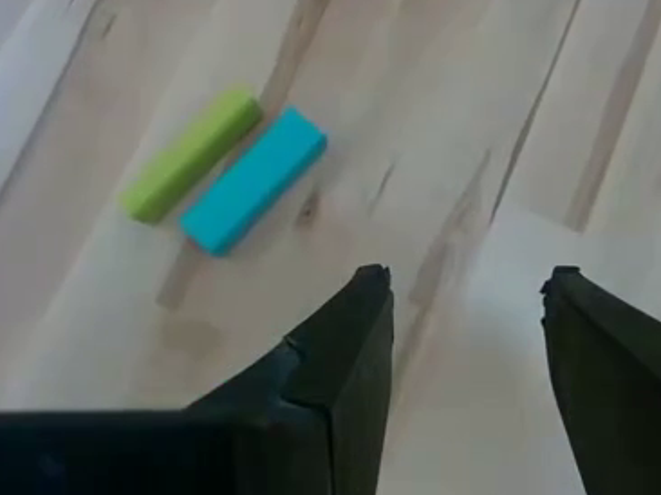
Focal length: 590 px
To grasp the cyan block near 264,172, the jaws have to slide left.
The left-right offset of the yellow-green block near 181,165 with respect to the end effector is 12.0 centimeters left.
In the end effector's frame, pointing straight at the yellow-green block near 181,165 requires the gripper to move down.
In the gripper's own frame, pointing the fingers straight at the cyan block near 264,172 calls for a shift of 8.2 centimeters left and 3.0 centimeters down.
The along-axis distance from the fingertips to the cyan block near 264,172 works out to 16.3 centimeters.
